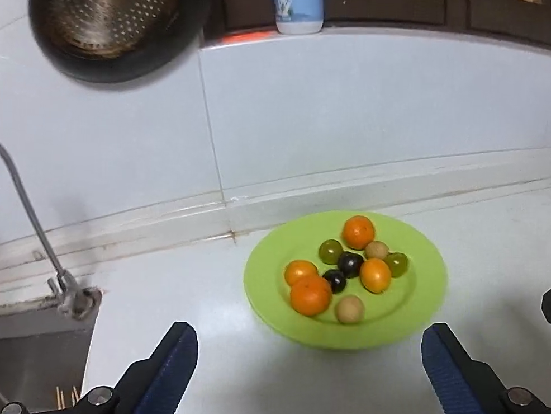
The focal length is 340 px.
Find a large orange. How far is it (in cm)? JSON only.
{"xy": [312, 294], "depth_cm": 31.7}
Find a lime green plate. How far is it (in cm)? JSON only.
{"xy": [398, 311], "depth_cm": 31.8}
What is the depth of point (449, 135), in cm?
46.9
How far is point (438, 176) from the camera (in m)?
0.49
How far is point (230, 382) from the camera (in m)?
0.28
